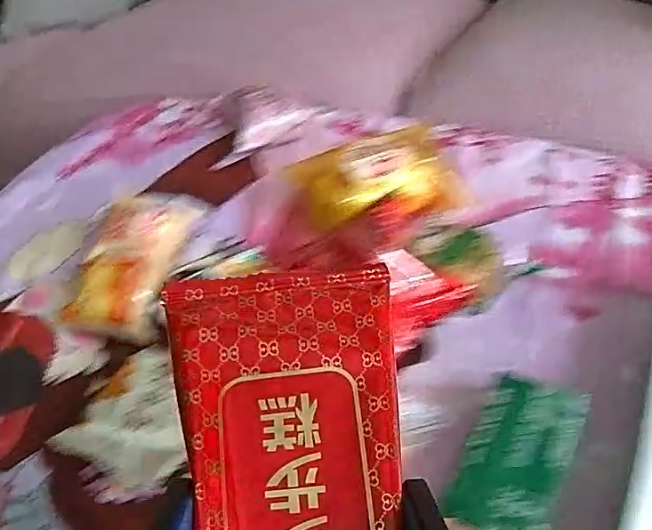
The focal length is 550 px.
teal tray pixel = no teal tray in this image
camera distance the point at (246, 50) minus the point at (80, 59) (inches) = -5.1
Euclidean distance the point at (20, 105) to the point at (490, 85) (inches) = 28.0
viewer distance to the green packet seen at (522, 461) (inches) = 7.6
